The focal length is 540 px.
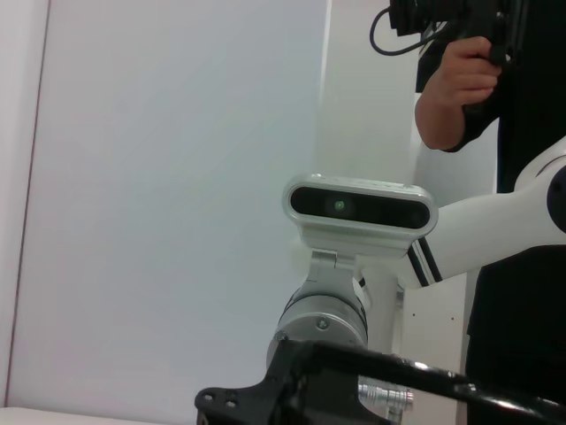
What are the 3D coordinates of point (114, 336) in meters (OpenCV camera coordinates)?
(-0.219, 0.163, 0.730)

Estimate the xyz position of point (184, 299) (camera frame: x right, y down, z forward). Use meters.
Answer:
(-0.126, 0.115, 0.730)

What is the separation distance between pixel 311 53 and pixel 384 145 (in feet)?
4.092

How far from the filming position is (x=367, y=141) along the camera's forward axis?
1948 mm

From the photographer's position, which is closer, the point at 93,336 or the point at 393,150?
the point at 93,336

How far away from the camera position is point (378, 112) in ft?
6.391

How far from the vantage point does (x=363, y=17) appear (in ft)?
6.477

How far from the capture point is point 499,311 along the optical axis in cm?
87.5

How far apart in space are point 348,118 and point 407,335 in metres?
0.781

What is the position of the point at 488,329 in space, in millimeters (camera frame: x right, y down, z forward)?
(349, 190, 898)

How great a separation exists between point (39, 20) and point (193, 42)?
207mm

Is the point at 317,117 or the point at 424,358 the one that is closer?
the point at 317,117

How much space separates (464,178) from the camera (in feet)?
7.597

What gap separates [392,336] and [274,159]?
46.86 inches

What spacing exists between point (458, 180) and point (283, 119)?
1.782 m

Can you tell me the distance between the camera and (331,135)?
193.2 cm

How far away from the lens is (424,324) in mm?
1777

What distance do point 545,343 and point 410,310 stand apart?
97.6 cm

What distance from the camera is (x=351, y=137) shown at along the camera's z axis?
1942mm

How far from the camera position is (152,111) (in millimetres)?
742

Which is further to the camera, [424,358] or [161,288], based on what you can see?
[424,358]
